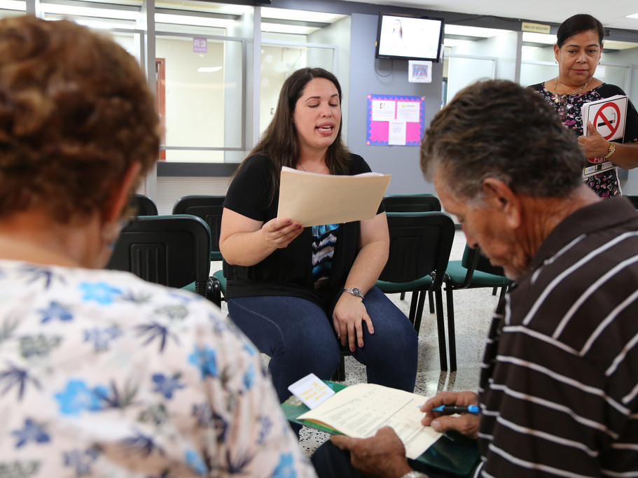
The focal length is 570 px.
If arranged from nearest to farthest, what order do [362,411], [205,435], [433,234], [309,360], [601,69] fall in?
[205,435] < [362,411] < [309,360] < [433,234] < [601,69]

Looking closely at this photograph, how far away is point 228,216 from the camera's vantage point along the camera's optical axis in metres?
1.98

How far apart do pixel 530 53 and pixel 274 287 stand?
25.5 ft

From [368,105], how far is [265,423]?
22.4ft

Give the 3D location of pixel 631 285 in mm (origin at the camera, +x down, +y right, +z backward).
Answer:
(62, 417, -769)

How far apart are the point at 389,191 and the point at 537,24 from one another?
306 cm

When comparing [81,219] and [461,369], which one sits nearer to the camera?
[81,219]

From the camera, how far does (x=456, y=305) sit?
4.14 meters

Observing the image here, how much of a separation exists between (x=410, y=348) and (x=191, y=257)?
886 millimetres

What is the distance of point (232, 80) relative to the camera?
667cm

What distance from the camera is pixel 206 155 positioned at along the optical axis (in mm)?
6738

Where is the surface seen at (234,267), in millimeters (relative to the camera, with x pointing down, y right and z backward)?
(106, -310, -2111)

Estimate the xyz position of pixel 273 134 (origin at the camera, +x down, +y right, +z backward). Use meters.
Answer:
(-0.39, -0.17, -2.14)

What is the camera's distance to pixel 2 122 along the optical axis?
19.8 inches

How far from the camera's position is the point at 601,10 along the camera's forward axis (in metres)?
7.15

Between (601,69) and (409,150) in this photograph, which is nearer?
(409,150)

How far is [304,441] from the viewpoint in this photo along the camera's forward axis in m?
2.19

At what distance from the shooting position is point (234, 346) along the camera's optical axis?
22.3 inches

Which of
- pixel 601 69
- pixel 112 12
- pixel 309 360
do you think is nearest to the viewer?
pixel 309 360

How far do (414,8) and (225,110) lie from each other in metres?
2.67

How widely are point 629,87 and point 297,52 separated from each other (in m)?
5.35

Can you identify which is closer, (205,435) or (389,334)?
(205,435)

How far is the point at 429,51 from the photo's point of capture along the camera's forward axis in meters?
7.17
